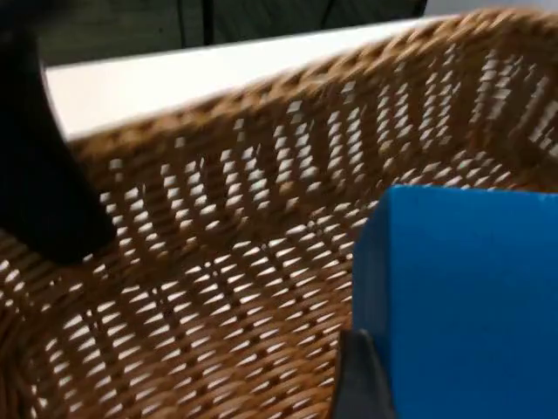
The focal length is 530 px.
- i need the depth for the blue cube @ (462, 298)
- 9.7 cm.
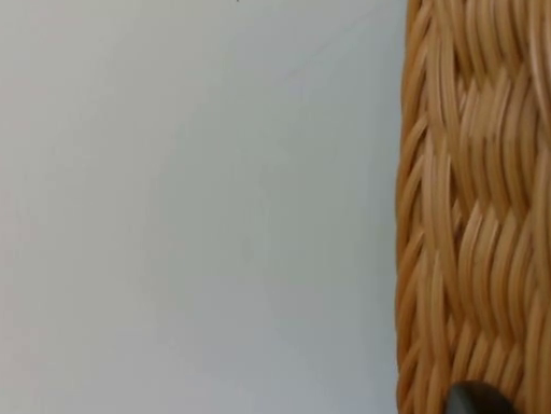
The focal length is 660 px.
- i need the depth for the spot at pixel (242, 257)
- 29.6 cm.
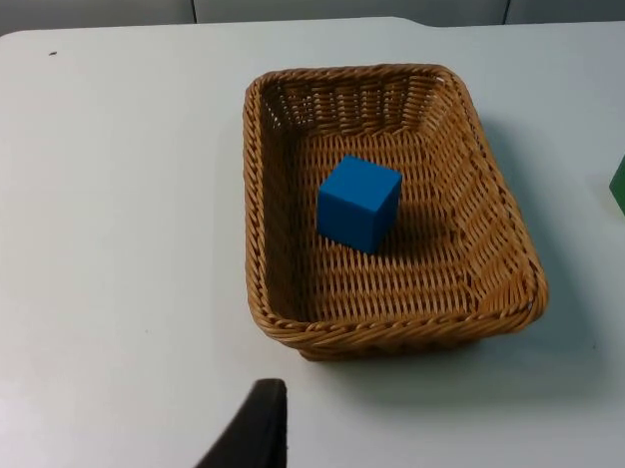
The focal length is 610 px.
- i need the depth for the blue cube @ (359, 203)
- 46.6 cm.
